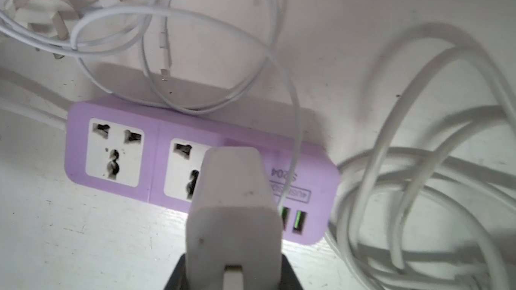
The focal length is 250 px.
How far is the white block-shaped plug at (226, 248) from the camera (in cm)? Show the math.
True size ≈ 2.7 cm
Edge pixels: (186, 248), (281, 248)
Size in pixels = 281 − 186 = 95 px
Distance from the camera = focal length × true size ÷ size in pixels = 250 × 2.7 ÷ 95 = 7.1 cm
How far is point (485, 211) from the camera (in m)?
0.158
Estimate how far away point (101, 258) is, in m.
0.199
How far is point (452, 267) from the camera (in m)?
0.167
